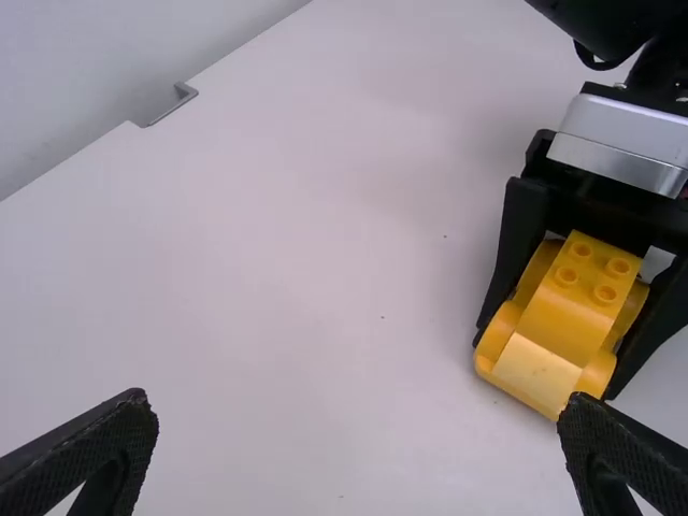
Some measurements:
From the jaws, how far left or right is the yellow block near 570,307?
A: 9.3 cm to the right B: 9.3 cm to the left
A
the depth at the yellow block near 570,307?
A: 60.1 cm B: 17.9 cm C: 26.8 cm D: 40.2 cm
B
